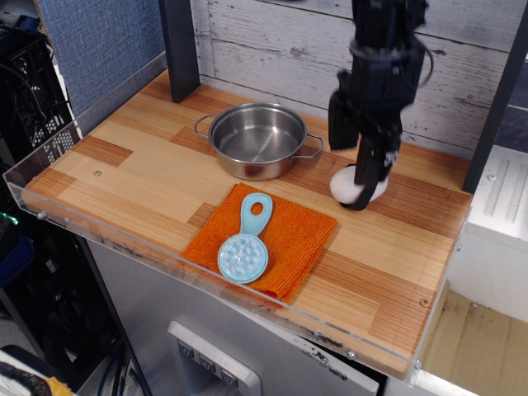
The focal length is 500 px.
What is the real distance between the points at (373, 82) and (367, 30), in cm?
3.8
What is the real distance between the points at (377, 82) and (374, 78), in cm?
0.4
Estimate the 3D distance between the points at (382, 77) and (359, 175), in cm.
8.1
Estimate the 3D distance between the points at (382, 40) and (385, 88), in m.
0.04
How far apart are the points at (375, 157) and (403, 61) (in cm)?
7.4
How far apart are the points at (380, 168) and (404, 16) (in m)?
0.12
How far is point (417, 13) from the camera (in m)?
0.36
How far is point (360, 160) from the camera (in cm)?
40.4
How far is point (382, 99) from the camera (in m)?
0.39
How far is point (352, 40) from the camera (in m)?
0.38
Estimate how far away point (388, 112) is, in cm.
38.8
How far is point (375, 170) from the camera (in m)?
0.41
